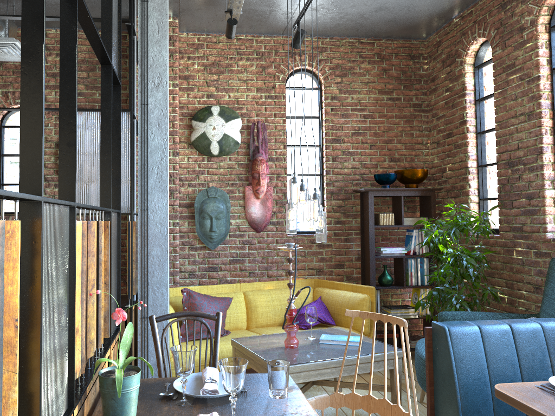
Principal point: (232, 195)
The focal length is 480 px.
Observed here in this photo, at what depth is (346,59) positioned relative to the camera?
5108mm

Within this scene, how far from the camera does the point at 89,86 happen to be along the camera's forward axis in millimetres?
4795

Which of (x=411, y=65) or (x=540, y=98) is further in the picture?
(x=411, y=65)

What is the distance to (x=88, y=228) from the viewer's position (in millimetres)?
1750

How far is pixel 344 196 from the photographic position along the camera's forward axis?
16.4 feet

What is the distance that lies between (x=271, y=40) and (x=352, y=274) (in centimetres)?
260

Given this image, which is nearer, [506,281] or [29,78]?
[29,78]

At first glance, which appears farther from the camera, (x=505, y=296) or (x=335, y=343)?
(x=505, y=296)

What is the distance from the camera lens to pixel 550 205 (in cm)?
351

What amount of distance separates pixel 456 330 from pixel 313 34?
11.7 ft

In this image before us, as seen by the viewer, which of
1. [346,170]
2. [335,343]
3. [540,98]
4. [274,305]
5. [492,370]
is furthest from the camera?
[346,170]

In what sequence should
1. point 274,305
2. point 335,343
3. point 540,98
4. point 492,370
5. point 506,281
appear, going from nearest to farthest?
point 492,370 < point 335,343 < point 540,98 < point 506,281 < point 274,305

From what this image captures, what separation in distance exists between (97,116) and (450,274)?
9.57 feet

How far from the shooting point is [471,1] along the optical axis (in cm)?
431

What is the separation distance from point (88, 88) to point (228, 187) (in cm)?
174

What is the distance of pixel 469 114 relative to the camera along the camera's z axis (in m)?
4.48

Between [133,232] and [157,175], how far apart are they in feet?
1.40

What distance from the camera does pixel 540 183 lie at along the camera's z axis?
11.6 feet

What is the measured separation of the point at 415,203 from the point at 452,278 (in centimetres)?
130

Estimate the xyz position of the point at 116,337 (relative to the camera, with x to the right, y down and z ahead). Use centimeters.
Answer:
(-56, 68, 230)

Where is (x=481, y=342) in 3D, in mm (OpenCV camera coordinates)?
(1252, 736, 2400)

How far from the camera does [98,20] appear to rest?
3.09 metres

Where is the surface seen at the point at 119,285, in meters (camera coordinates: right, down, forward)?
(-0.58, 0.46, 2.44)
